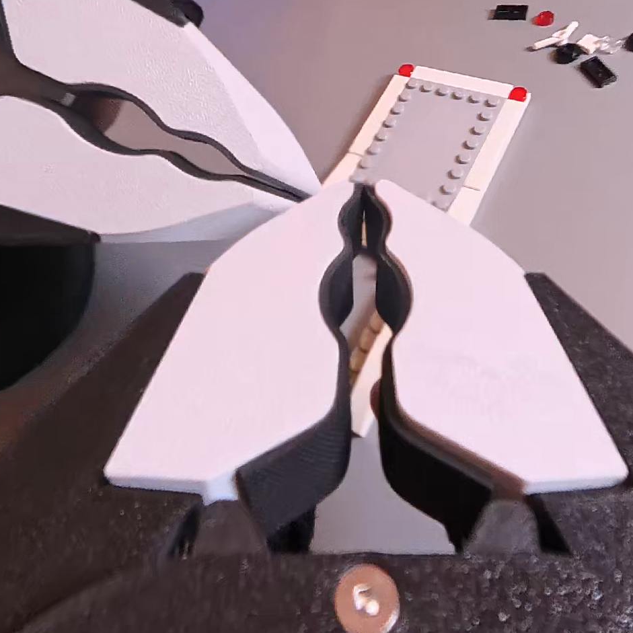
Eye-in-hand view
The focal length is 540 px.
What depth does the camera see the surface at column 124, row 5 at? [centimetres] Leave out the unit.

12.7

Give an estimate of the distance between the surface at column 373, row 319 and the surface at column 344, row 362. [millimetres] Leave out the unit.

126

